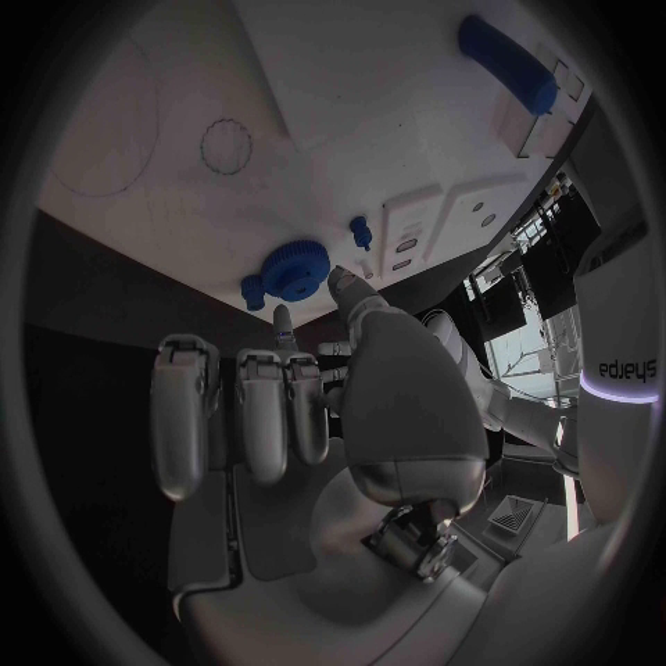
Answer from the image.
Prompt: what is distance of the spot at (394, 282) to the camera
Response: 28.1 centimetres

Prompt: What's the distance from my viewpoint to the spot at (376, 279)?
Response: 24.6 centimetres

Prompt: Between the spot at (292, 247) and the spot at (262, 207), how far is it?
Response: 3.9 centimetres

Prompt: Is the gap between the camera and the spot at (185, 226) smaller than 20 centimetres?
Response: yes

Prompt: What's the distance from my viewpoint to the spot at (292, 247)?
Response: 13.3 centimetres

